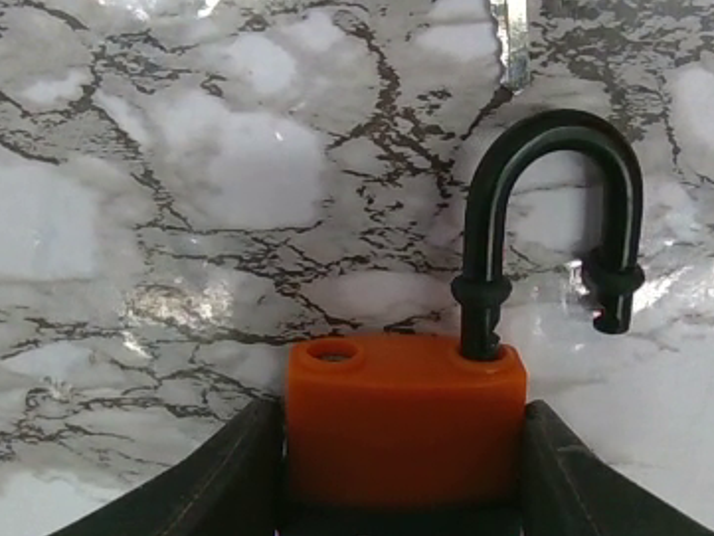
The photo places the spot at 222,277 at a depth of 15 cm.
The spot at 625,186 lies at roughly 13 cm from the camera.
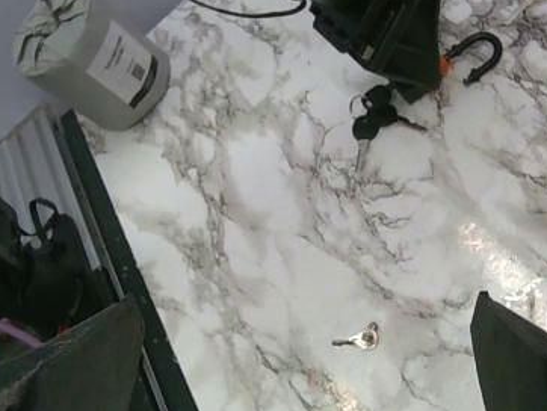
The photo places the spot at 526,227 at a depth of 38 cm.
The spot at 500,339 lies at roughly 12 cm from the camera.
